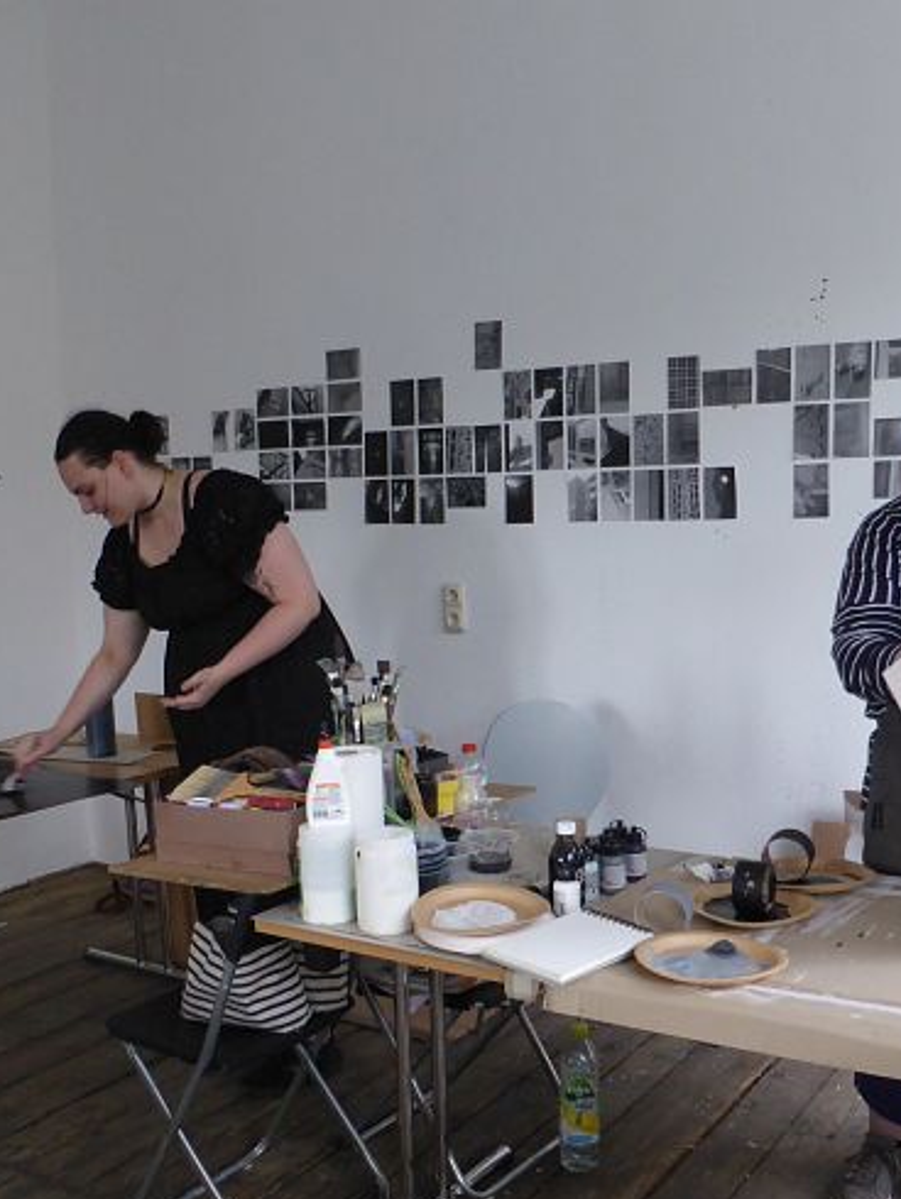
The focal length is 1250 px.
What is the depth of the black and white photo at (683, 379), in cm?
369.5
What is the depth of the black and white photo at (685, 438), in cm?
373.1
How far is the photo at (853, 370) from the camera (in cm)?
332.0
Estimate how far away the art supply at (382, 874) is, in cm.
231.1
